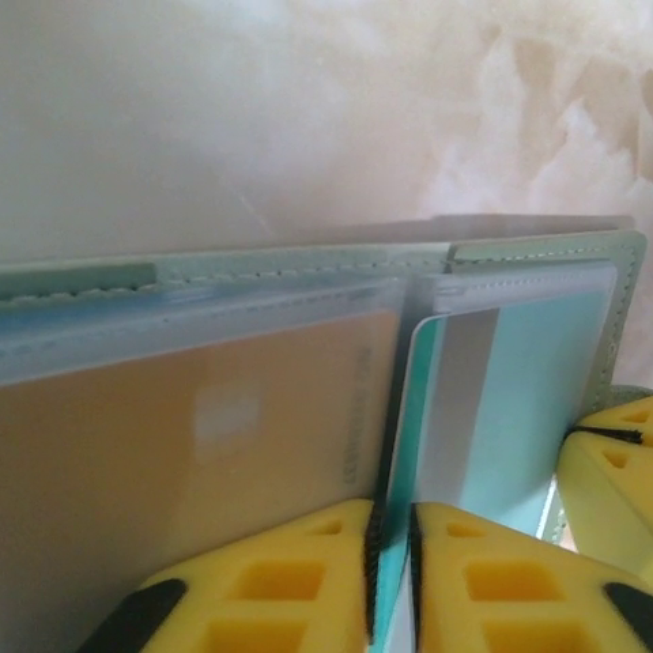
offset from gripper axis to the teal card at [508, 395]: 2.2 cm to the right and 1.5 cm up.
in-plane offset from the tool axis to the orange card at [169, 449]: 2.9 cm to the left and 2.8 cm up.
camera-to-teal card at [508, 395] distance: 10.5 cm.
